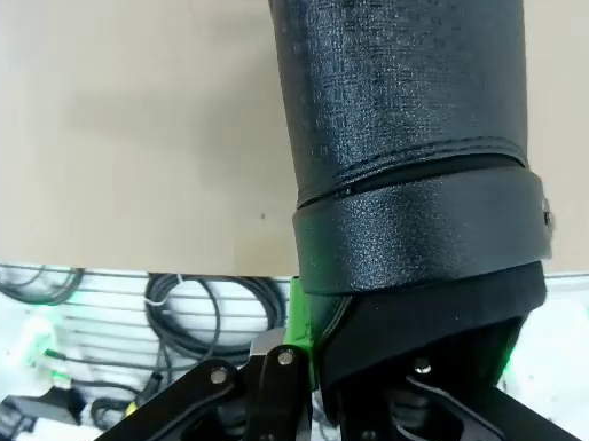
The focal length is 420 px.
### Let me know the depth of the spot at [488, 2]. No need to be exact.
3 in, roughly.

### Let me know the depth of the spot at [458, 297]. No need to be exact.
3 in, roughly.

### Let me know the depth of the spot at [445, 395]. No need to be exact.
3 in, roughly.

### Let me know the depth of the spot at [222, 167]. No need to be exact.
10 in, roughly.

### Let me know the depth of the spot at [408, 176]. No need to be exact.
3 in, roughly.

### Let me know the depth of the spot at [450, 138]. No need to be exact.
3 in, roughly.

